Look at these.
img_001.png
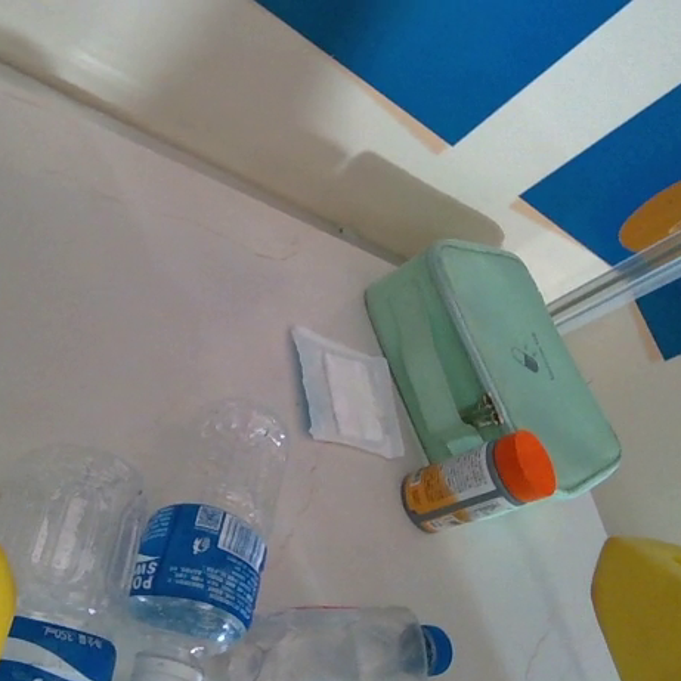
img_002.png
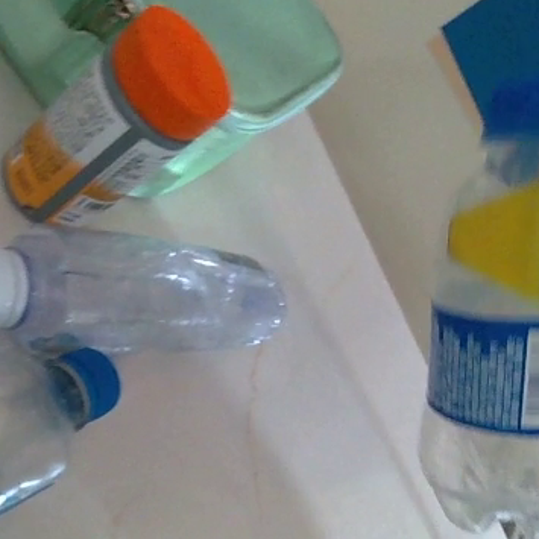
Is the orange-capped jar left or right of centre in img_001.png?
Right.

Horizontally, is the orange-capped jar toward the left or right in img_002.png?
Left.

